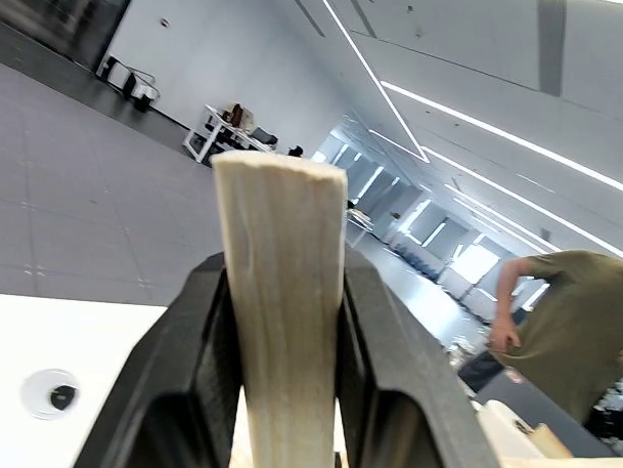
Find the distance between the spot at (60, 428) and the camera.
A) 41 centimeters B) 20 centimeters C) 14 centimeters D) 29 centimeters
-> D)
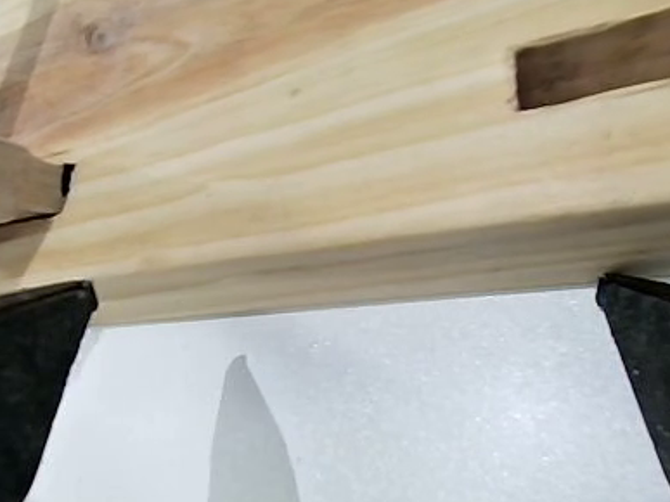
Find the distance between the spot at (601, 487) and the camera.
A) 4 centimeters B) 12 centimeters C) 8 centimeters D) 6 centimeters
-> C)
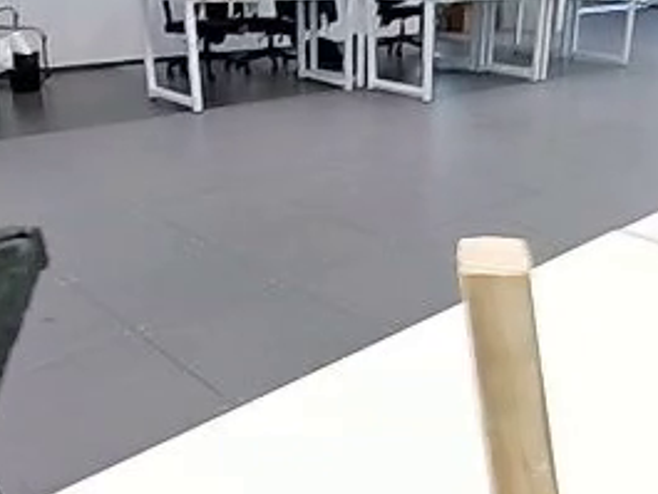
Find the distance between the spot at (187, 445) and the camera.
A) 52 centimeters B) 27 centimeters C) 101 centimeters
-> A)
